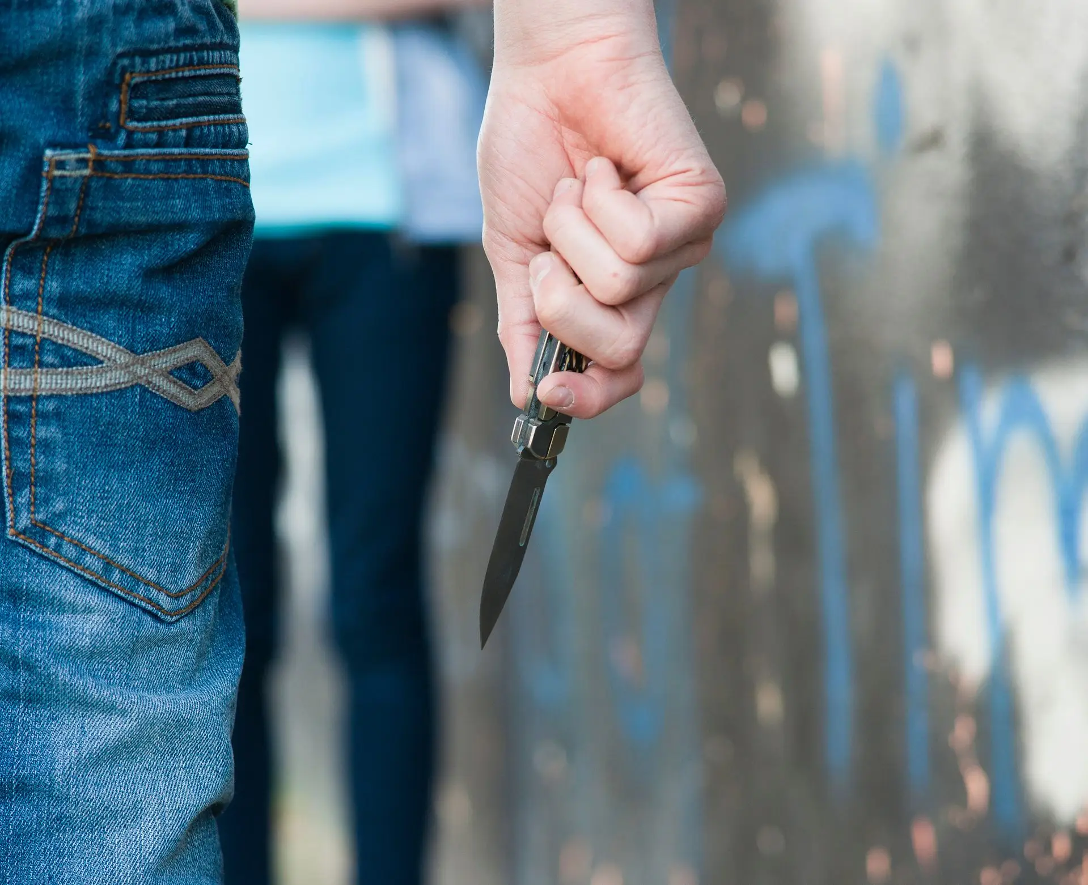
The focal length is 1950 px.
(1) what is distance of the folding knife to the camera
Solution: It's roughly 77.7 centimetres from the lens.
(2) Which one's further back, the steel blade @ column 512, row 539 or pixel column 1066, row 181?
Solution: Pixel column 1066, row 181 is the farther one.
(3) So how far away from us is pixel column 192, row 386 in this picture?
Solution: The camera is 74.4 centimetres from pixel column 192, row 386.
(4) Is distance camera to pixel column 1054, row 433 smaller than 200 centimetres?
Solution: yes
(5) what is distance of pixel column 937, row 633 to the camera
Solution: 101.5 centimetres from the camera.
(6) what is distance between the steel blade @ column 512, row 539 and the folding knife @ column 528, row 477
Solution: It comes to 2.5 centimetres.
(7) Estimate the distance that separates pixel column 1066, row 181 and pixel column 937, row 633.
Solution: I get 24.8 centimetres.
